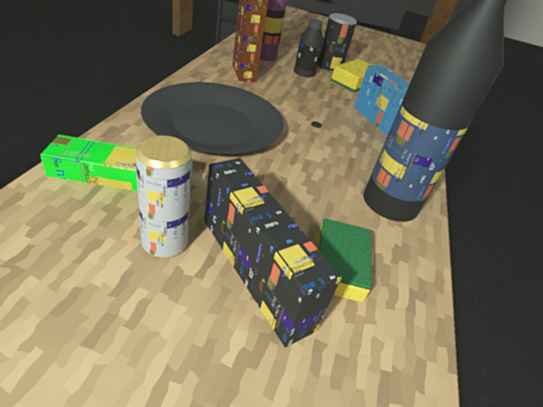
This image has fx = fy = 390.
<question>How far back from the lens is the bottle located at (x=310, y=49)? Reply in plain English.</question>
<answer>The distance from the camera to the bottle located at (x=310, y=49) is 87 centimetres.</answer>
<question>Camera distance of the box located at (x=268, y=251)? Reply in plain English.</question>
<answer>From where the picture was taken, the box located at (x=268, y=251) is about 37 centimetres away.</answer>
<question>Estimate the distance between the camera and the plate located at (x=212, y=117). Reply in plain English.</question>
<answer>In this image, the depth of the plate located at (x=212, y=117) is roughly 69 centimetres.</answer>
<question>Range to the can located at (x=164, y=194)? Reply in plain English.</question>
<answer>The can located at (x=164, y=194) is at a depth of 38 centimetres.</answer>
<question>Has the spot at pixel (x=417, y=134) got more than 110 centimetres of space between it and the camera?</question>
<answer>No.</answer>
